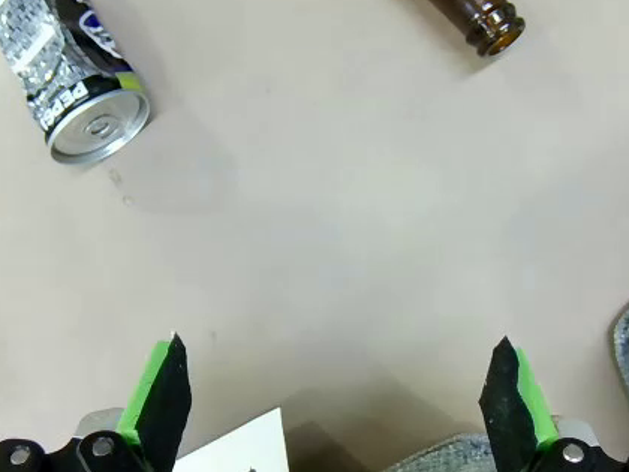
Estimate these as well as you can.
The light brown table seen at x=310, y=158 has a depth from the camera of 25cm.
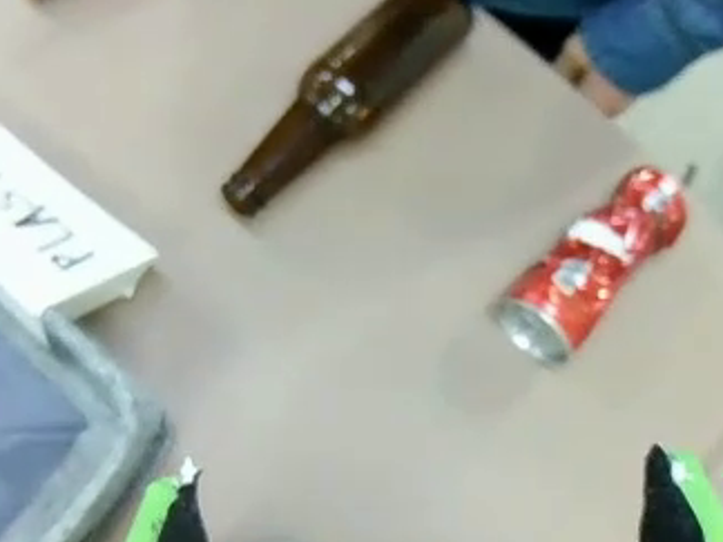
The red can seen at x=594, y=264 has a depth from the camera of 44cm.
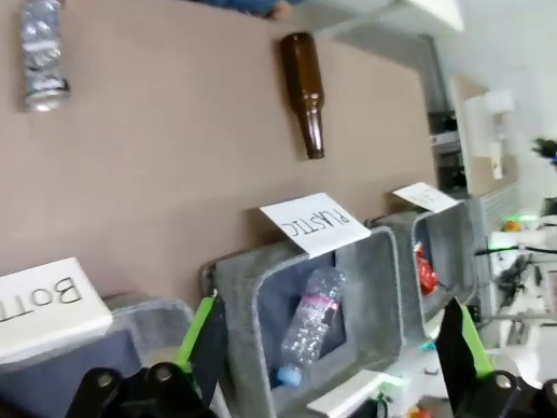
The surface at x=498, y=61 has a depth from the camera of 279cm.
